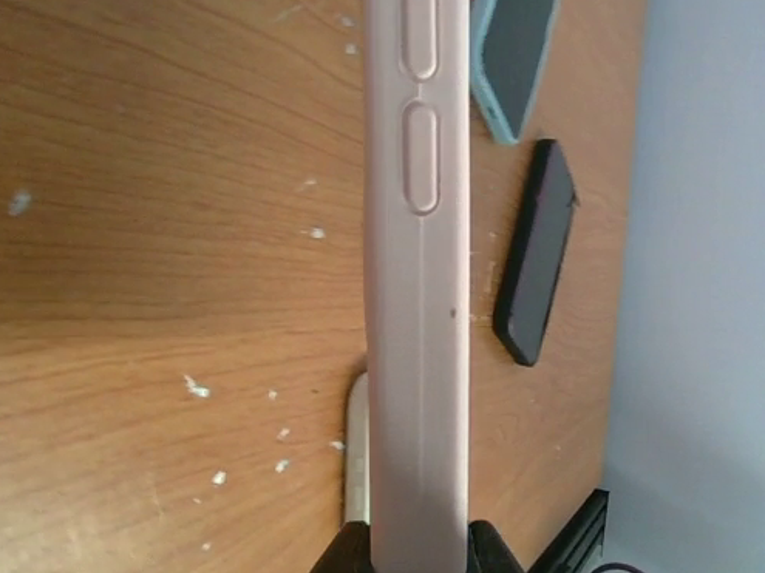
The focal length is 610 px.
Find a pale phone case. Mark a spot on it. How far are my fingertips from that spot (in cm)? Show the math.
Where the fingertips would meet: pixel (416, 558), depth: about 9.5 cm
Pale phone case: pixel (418, 3), depth: about 6.2 cm
Ahead = object depth - fingertip depth = 6.2 - 9.5 = -3.3 cm
Right of the fingertips: about 0.0 cm
Down from the fingertips: about -6.9 cm
Distance = sqrt(ahead^2 + right^2 + down^2) = sqrt((-3.3)^2 + 0.0^2 + (-6.9)^2) = 7.6 cm
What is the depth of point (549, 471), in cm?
53.8
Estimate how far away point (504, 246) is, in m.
0.38
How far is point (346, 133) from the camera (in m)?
0.23
